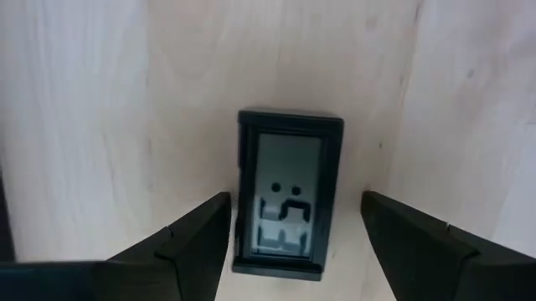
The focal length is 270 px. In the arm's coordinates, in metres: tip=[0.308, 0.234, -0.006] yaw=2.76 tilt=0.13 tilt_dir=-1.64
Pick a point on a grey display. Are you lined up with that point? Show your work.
Grey display: at (288, 194)
Spot straight below the gripper: (295, 200)
Error right in the picture: about -0.004 m
Error up in the picture: about 0.007 m
Picture right, in the arm's axes = (cos(yaw), sin(yaw)) = (cos(2.76), sin(2.76)) = (-0.928, 0.372)
Picture up, in the arm's axes = (-sin(yaw), cos(yaw)) = (-0.372, -0.928)
Move = error right * picture right + error up * picture up = -0.004 * (-0.928, 0.372) + 0.007 * (-0.372, -0.928) = (0.001, -0.008) m
New position = tip + move = (0.308, 0.234) + (0.001, -0.008) = (0.309, 0.226) m
Distance to move = sqrt(0.001^2 + (-0.008)^2) = 0.008 m
Lined up (within 0.02 m)? 0.008 < 0.02, so yes
